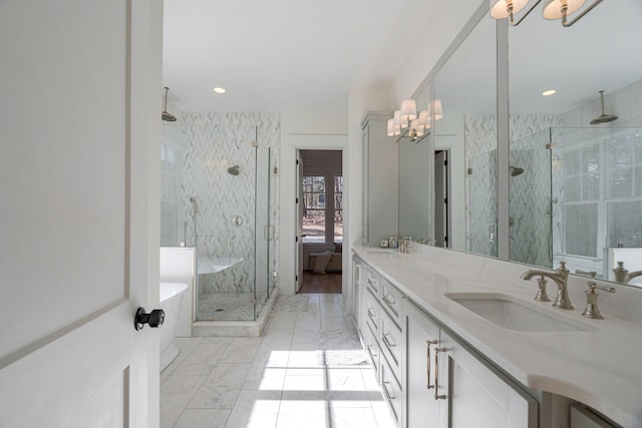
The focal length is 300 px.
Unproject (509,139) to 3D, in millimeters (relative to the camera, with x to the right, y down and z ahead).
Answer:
(903, -356, 1434)

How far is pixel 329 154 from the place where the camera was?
688 centimetres

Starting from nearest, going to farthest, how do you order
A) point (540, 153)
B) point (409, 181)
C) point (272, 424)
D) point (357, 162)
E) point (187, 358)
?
1. point (540, 153)
2. point (272, 424)
3. point (187, 358)
4. point (409, 181)
5. point (357, 162)

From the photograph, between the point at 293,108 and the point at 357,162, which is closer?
the point at 357,162

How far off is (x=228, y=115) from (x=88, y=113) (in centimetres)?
428

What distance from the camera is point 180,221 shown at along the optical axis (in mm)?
3373

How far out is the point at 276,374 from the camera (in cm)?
220

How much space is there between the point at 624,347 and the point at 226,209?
344 centimetres

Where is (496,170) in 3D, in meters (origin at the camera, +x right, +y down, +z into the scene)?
(0.90, -0.22, 1.54)

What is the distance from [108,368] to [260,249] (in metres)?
3.03

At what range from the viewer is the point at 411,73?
113 inches

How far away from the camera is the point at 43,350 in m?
0.50

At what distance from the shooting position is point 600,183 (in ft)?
3.15

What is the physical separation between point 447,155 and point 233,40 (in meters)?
2.14

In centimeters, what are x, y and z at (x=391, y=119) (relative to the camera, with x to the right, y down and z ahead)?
(72, -97, 306)

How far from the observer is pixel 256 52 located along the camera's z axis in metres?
2.93

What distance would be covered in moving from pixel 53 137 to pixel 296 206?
13.2 feet

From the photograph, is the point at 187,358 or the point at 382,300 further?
the point at 187,358

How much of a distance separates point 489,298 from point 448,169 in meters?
1.15

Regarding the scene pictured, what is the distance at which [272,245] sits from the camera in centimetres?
443

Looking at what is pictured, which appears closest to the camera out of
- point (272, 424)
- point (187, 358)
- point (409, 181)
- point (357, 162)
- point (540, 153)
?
point (540, 153)

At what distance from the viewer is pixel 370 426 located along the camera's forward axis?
5.45 ft
